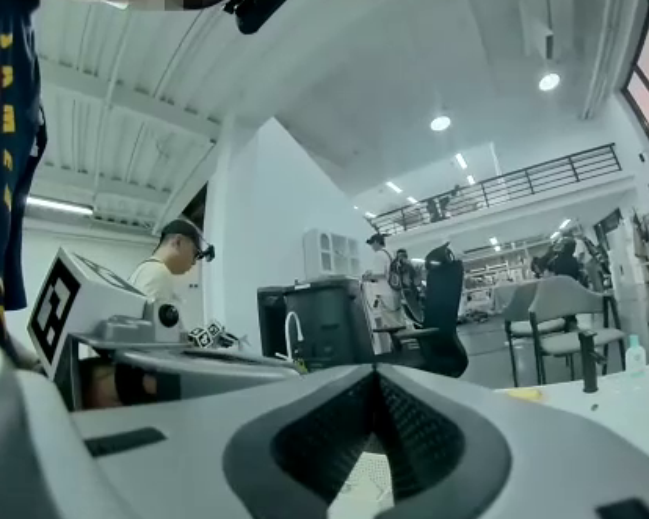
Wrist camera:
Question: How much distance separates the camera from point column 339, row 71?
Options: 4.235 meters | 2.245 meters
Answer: 4.235 meters

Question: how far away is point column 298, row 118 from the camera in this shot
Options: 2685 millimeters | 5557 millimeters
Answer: 5557 millimeters

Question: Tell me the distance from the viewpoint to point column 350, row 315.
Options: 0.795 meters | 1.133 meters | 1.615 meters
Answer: 1.615 meters

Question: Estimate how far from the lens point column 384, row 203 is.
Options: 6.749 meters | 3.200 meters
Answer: 6.749 meters

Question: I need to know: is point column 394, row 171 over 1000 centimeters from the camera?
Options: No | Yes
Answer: No

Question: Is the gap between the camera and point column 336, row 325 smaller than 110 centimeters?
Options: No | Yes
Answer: No

